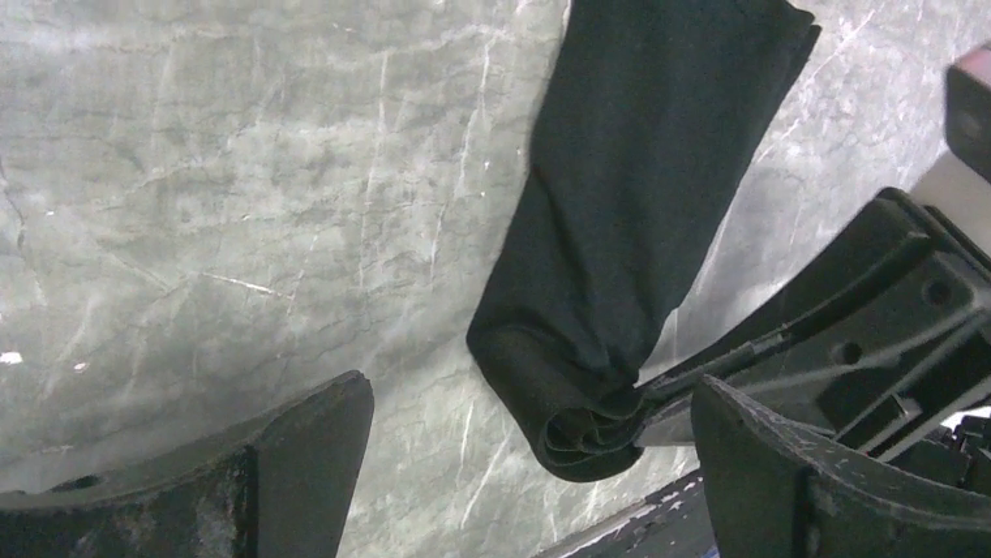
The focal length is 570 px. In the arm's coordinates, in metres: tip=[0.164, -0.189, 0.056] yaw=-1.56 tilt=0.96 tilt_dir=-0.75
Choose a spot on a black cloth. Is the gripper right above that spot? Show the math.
Black cloth: at (677, 71)
Going straight down, the gripper lands at: (432, 344)
Error right in the image: about 0.096 m
Error up in the image: about 0.091 m
Image right, in the arm's axes = (cos(yaw), sin(yaw)) = (cos(-1.56), sin(-1.56)) = (0.011, -1.000)
Image up, in the arm's axes = (-sin(yaw), cos(yaw)) = (1.000, 0.011)
Move = error right * image right + error up * image up = 0.096 * (0.011, -1.000) + 0.091 * (1.000, 0.011) = (0.092, -0.095) m
Goal = tip + move = (0.164, -0.189) + (0.092, -0.095) = (0.256, -0.284) m
Length of the move = sqrt(0.092^2 + (-0.095)^2) = 0.132 m
Lined up (within 0.02 m)? 0.132 >= 0.02, so no
